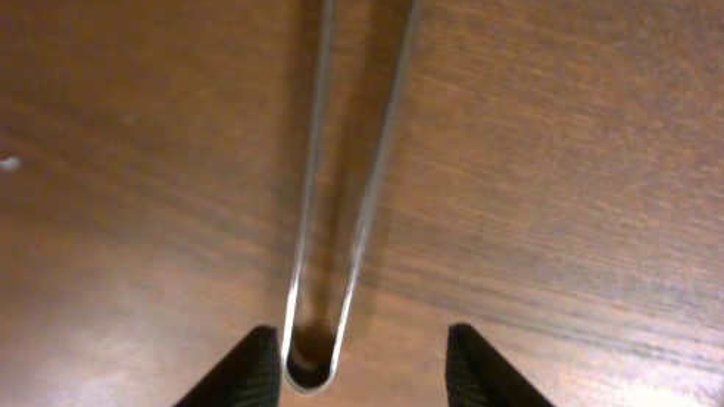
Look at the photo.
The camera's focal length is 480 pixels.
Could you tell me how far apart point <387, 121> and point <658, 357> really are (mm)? 157 millimeters
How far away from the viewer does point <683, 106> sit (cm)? Estimated at 18.0 centimeters.
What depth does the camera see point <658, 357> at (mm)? It's roughly 209 millimeters from the lens.
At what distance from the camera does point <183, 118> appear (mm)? Depth: 195 millimeters.
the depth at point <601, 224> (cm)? Estimated at 19.5 centimeters.
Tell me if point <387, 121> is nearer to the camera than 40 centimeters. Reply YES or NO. YES
